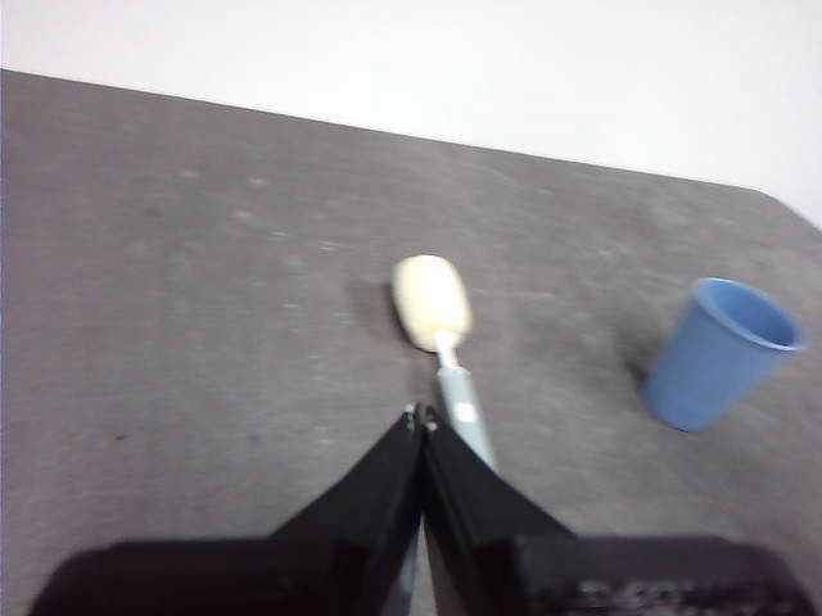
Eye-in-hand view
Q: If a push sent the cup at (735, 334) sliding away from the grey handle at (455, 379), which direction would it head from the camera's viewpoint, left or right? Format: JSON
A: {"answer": "right"}
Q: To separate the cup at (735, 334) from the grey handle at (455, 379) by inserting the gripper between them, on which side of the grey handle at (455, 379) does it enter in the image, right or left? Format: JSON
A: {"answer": "right"}
